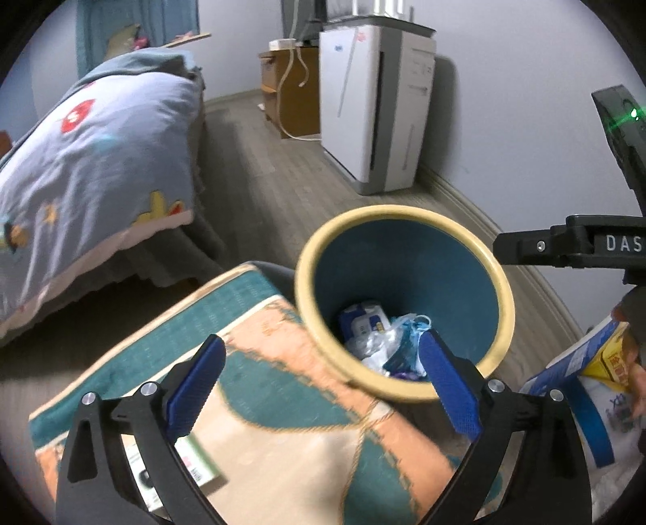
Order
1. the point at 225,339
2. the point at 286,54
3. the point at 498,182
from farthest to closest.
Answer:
the point at 286,54 → the point at 498,182 → the point at 225,339

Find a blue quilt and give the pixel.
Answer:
(101,133)

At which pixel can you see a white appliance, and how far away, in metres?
(376, 109), 0.595 metres

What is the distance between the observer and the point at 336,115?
771mm

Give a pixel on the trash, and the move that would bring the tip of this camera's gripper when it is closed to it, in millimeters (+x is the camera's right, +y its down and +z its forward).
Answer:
(380,335), offset (87, 71, 233)

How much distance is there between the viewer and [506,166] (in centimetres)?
51.1

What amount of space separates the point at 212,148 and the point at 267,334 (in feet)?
4.287

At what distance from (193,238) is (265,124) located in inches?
50.35

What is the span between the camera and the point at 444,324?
0.388 meters

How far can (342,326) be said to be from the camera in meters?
0.427

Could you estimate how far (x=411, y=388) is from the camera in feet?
0.593

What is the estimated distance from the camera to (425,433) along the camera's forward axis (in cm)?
35.7

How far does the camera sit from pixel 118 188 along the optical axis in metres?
0.228

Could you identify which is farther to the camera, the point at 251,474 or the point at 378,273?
the point at 378,273

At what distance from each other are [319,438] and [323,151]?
1.128 metres

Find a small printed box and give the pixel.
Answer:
(194, 465)

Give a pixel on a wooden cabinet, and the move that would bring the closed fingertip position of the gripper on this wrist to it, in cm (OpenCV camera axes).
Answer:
[291, 89], offset (-15.6, -89.3, 84.4)

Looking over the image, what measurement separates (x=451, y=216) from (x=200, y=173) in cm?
104.3

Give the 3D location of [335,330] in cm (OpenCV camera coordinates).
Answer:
(2.2, 11.4, 43.2)

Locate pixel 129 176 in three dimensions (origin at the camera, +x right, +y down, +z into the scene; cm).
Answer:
(-24.6, -11.4, 22.9)

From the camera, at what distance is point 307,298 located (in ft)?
0.786

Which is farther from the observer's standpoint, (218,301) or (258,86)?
(258,86)

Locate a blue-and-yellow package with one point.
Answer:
[586, 364]
